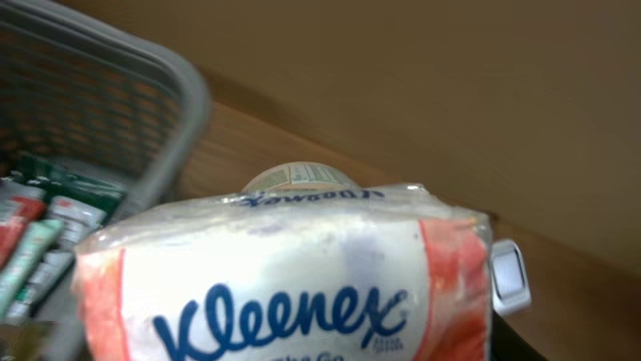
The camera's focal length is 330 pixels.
**Question:** How far away does the pack at (285, 291) sit from the point where this was shot? (in cm) Round it. Number only.
**Answer:** 5

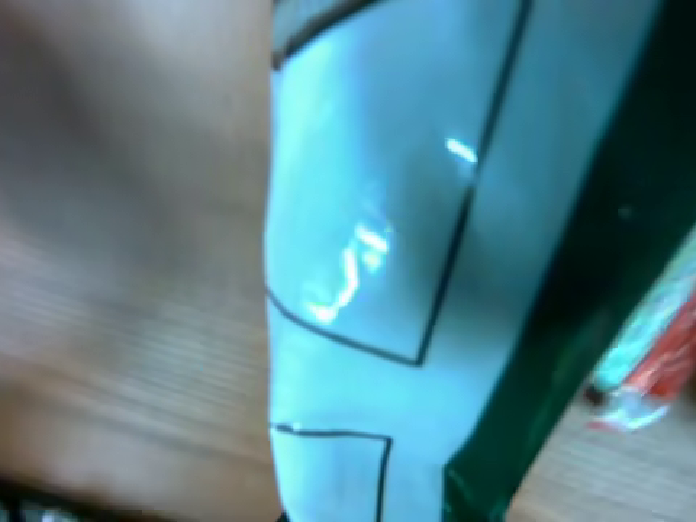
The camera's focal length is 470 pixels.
**Question:** How far away does pixel (68, 34) sit from the point where this was shot? (in cm) Round it. Number only.
**Answer:** 27

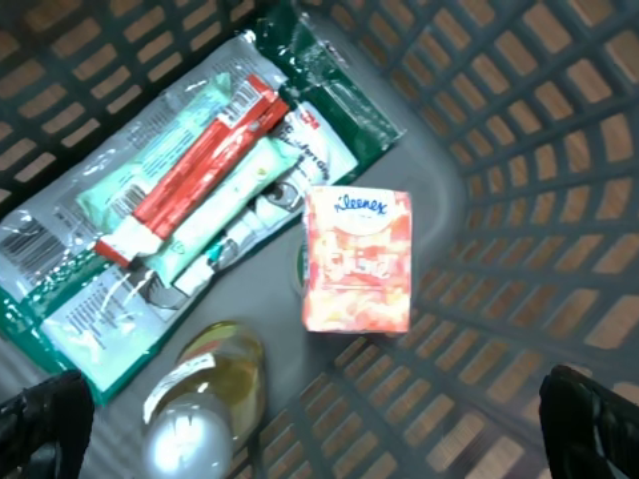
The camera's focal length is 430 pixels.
**Question:** How far away does the small Kleenex tissue pack at (357, 260) sit from the point where this was shot? (in cm) Round it. Number only.
**Answer:** 21

